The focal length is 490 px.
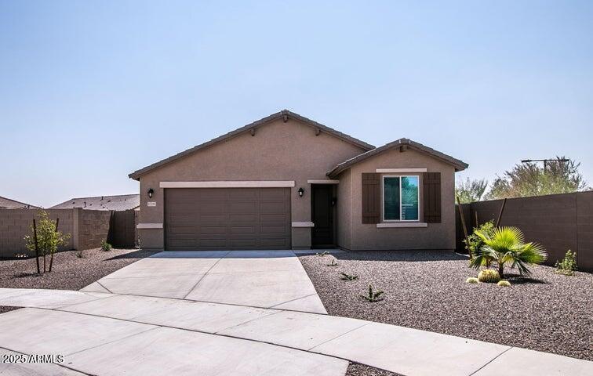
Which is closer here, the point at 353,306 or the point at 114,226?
the point at 353,306

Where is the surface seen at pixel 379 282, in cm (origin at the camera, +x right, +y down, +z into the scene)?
(164, 187, 976)

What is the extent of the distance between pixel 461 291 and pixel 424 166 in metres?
8.11

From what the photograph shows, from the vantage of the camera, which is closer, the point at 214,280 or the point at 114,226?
the point at 214,280

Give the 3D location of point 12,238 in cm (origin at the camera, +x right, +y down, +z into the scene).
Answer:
(-987, 176, 1716)

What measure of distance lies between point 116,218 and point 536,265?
54.0ft

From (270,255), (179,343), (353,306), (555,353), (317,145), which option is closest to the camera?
(555,353)

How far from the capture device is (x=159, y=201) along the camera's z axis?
1767cm

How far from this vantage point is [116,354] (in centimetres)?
572

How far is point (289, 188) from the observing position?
1791cm

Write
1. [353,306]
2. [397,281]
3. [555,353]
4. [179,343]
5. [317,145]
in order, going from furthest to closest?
[317,145] → [397,281] → [353,306] → [179,343] → [555,353]

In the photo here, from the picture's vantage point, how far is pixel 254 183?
17.7m

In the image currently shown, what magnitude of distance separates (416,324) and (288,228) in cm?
1148

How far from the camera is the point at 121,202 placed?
41.2m

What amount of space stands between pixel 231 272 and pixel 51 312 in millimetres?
4567

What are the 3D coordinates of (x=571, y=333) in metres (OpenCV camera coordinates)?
(3.21, 1.70, 5.75)

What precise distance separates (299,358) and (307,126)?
44.2 ft

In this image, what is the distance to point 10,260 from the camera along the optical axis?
16062mm

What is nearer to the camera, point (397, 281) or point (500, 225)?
point (397, 281)

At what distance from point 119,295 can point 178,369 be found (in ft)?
16.2

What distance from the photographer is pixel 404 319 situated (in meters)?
6.79

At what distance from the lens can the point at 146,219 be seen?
17.6 m

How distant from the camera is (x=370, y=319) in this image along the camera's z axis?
6.93 m
